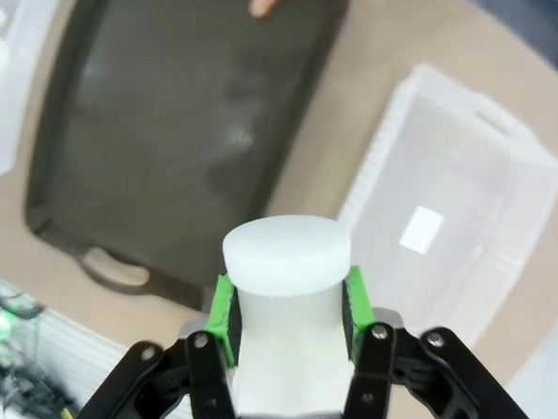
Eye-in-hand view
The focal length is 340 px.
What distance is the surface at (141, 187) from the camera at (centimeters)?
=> Close to 36.0 cm.
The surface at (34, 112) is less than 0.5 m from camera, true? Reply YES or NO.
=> YES
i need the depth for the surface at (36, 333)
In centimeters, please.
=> 59.2 cm from the camera.
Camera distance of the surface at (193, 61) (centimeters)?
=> Its depth is about 32.3 cm.
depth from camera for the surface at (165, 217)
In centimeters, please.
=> About 37.0 cm.
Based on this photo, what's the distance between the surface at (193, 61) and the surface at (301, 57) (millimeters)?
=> It comes to 111 mm.
